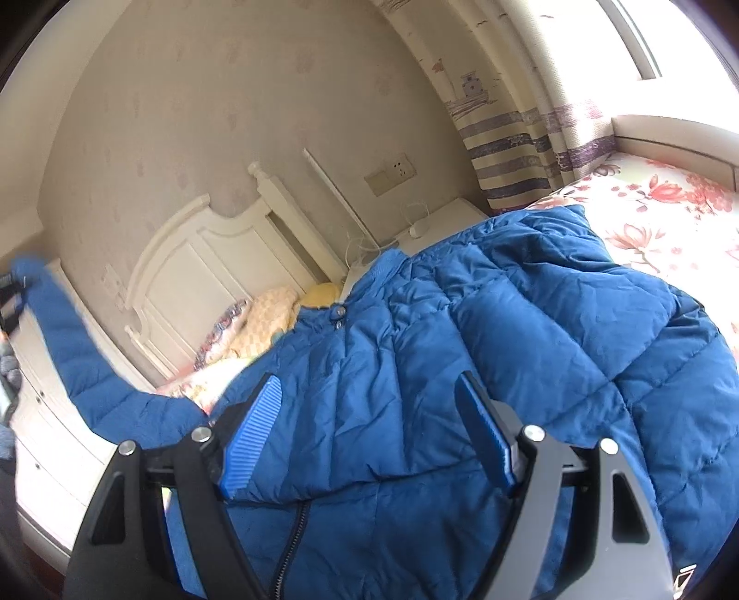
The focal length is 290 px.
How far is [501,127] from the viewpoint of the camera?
0.543 metres

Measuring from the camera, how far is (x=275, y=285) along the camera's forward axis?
116.5cm

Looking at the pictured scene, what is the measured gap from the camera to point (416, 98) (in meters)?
0.785

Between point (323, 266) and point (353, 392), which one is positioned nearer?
point (353, 392)

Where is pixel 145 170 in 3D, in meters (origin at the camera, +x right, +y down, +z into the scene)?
(-1.072, -0.645, 0.939)

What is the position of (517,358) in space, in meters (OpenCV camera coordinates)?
(0.082, 0.030, 0.141)

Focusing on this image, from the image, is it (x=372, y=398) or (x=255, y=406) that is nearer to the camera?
(x=255, y=406)

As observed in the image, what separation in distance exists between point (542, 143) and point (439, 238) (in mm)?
405

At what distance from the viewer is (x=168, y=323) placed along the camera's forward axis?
134.3cm

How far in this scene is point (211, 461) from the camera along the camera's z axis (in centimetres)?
6.3

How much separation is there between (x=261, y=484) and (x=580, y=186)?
18.70 inches

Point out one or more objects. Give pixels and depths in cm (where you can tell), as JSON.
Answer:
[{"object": "nightstand", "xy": [439, 226], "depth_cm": 84.0}, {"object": "striped curtain", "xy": [522, 152], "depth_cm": 55.4}, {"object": "large blue puffer jacket", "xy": [485, 332], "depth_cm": 17.2}, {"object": "white headboard", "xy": [208, 268], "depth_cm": 114.6}, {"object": "white dresser", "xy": [50, 425]}, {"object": "floral sheet", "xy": [661, 216]}]

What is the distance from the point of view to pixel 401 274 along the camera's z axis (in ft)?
1.042

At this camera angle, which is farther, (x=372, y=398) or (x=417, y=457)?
(x=372, y=398)

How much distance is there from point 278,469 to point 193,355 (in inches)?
62.32

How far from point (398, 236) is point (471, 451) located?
0.944 metres

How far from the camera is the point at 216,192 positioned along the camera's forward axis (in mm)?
1001

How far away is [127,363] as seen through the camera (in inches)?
63.85
